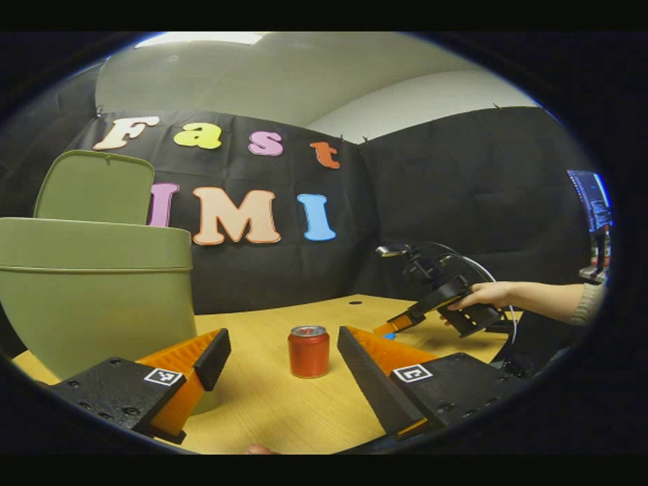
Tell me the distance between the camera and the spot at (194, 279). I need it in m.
0.659 m
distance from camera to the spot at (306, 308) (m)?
0.809 m
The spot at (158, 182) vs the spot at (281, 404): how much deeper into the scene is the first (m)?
0.416 m
